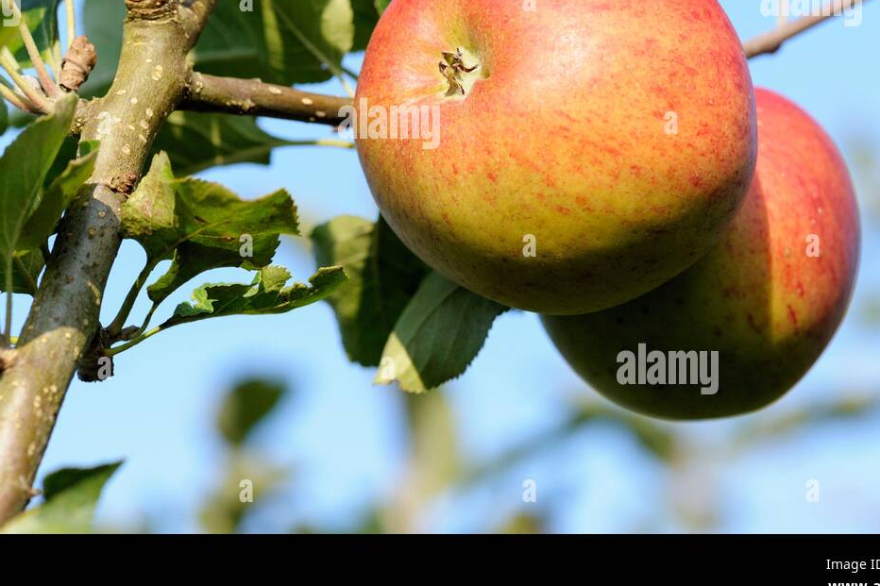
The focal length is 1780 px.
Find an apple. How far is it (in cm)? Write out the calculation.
Position in the image: (557, 114)
Edge pixels: (373, 33), (741, 198)
Size in the image = sqrt((741 - 373)^2 + (198 - 33)^2) = 403 px
Real size ≈ 8.5 cm
Distance from the camera = focal length * real size / size in the image = 1780 * 8.5 / 403 = 37.5 cm
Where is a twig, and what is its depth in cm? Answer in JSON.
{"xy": [105, 196], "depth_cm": 34.5}
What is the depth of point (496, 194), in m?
0.368
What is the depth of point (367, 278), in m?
0.479
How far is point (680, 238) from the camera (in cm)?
37.9
